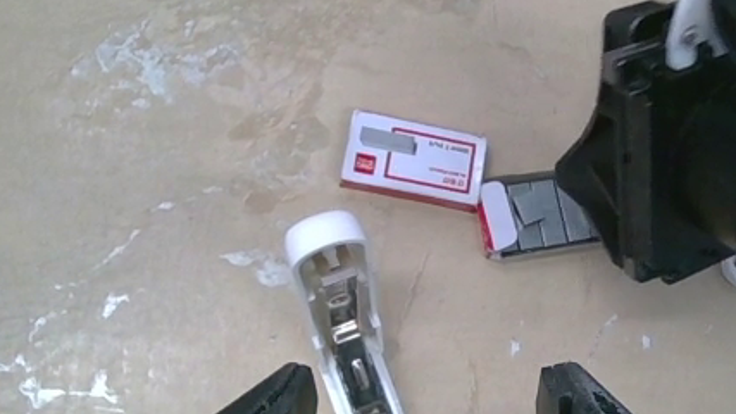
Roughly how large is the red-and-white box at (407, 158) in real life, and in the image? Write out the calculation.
Actual size ≈ 6.7 cm
Opposite edges: (347, 147), (481, 173)
Size in pixels = √((481 - 347)² + (173 - 147)²) = 136 px
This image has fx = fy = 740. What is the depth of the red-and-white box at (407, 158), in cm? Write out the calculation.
Distance from the camera = focal length · actual size / size in pixels = 740 · 6.7 / 136 = 36.5 cm
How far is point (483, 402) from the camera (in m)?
0.37
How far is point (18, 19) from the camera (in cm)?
35.3
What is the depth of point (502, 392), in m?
0.37
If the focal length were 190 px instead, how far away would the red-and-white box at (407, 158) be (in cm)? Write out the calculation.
Distance from the camera = focal length · actual size / size in pixels = 190 · 6.7 / 136 = 9.4 cm
